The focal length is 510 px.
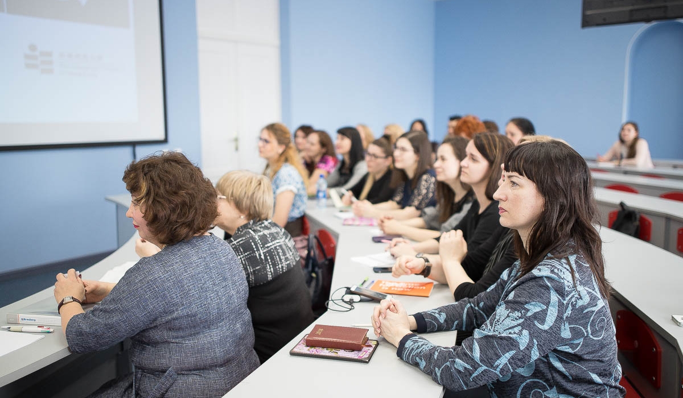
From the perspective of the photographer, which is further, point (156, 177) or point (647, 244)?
point (647, 244)

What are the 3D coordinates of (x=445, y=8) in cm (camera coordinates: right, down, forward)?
(210, -385, 1023)

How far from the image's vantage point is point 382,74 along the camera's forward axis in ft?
29.5

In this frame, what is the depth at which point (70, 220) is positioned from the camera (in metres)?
4.95

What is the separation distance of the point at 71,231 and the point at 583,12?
6.01 meters

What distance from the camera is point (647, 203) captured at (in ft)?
12.3

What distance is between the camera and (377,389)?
4.35ft

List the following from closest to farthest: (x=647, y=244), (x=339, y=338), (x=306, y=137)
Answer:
(x=339, y=338) < (x=647, y=244) < (x=306, y=137)

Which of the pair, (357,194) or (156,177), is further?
(357,194)

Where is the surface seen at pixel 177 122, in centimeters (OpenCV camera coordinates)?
(-185, -86, 572)

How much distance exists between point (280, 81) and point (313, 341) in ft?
20.5

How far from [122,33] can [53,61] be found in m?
0.76

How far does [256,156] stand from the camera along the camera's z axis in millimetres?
7078

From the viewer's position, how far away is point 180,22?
5.62 meters

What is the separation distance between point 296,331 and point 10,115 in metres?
3.67

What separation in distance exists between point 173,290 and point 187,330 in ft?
0.47

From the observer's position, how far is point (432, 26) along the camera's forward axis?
1027 centimetres

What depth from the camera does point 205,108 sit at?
255 inches

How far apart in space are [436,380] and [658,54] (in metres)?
9.10

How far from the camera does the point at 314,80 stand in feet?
24.9

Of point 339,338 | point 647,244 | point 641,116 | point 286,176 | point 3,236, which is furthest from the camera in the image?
point 641,116

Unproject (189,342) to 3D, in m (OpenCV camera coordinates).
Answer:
(-0.47, 0.44, 1.55)

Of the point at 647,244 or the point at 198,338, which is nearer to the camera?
the point at 198,338
